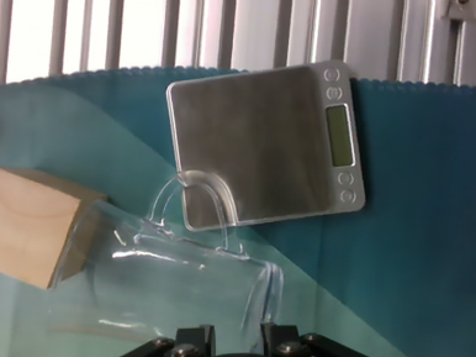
Estimate the grey metal scale at (264, 131)'s real width, not how big it looks in the image. (Unit: centimeters)

Roughly 12.4 cm

how far the grey metal scale at (264, 131) from the wooden block at (31, 205)
(Unit: centimeters)

Roughly 15.7 cm

